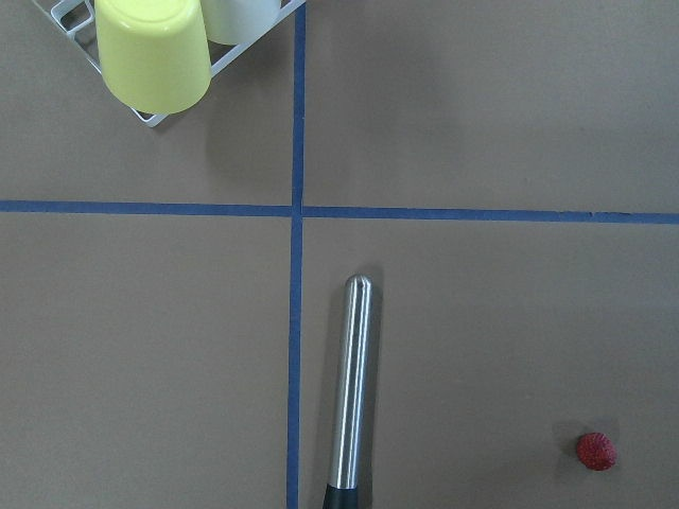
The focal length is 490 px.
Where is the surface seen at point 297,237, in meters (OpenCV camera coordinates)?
(-0.037, -0.018, 0.430)

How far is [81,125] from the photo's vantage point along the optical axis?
1.401 ft

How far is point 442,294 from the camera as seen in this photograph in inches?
17.03

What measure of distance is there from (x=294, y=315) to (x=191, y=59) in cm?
21.5

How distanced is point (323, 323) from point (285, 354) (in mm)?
41

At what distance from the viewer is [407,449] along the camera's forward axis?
16.63 inches

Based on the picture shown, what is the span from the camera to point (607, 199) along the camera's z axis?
0.445m

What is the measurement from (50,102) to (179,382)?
0.267 meters

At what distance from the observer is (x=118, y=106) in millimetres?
430

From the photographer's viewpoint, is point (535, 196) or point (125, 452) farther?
point (535, 196)

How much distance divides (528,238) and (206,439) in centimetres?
32.9

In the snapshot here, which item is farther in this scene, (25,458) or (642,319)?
(642,319)

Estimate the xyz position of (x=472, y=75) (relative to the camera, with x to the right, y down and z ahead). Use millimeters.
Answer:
(120, -165, 447)

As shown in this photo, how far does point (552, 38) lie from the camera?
0.452 m

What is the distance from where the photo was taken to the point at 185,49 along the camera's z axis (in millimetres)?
307

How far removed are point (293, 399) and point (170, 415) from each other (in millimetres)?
104

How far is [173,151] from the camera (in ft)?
1.409

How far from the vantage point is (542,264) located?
0.438 m

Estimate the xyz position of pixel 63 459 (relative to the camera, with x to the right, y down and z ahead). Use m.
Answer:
(-0.231, 0.169, 0.409)

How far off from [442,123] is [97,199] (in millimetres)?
310
